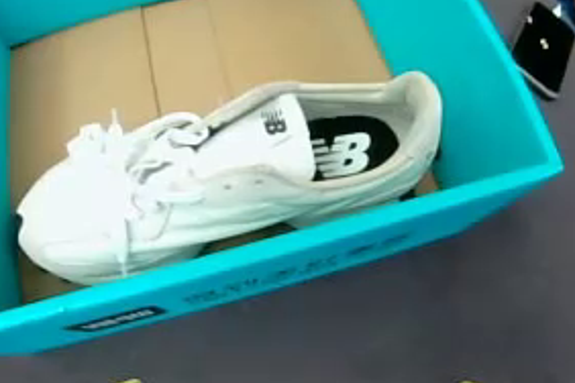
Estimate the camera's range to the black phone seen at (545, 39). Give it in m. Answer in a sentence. From the viewpoint of this photo, the black phone seen at (545, 39) is 0.414 metres away.
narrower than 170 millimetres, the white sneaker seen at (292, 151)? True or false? True.
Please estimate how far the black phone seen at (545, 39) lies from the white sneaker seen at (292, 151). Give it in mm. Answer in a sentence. The Euclidean distance from the black phone seen at (545, 39) to the white sneaker seen at (292, 151) measures 398 millimetres.
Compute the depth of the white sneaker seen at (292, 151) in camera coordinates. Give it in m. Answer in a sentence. From the viewpoint of this photo, the white sneaker seen at (292, 151) is 0.224 metres away.
